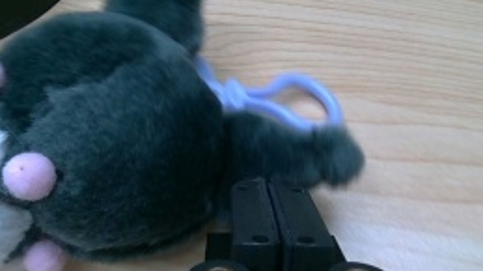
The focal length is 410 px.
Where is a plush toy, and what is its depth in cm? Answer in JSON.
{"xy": [75, 156], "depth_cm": 9.0}
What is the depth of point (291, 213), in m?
0.086
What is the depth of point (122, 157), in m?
0.094
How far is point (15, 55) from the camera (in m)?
0.088
